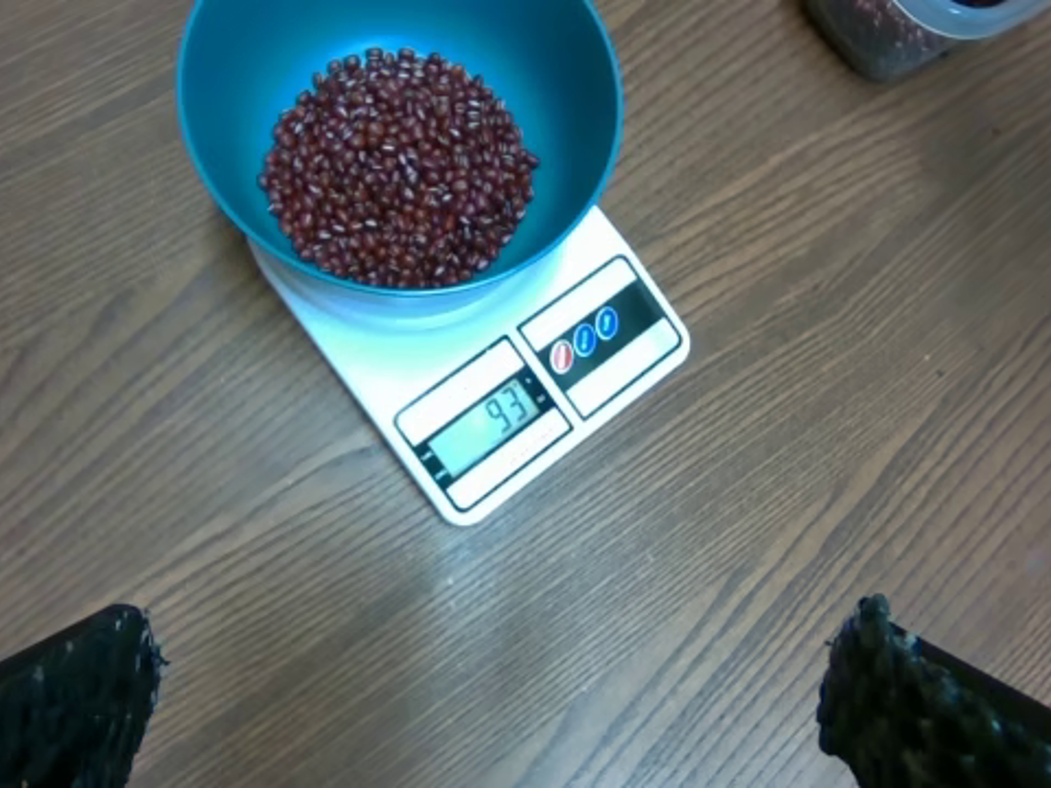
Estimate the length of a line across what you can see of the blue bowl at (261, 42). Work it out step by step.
Actual size ≈ 15.7 cm
Opposite edges: (189, 148), (618, 148)
Size in pixels = 618 - 189 = 429 px
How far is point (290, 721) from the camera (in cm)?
30.9
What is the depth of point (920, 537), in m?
0.368
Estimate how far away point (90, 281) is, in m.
0.334
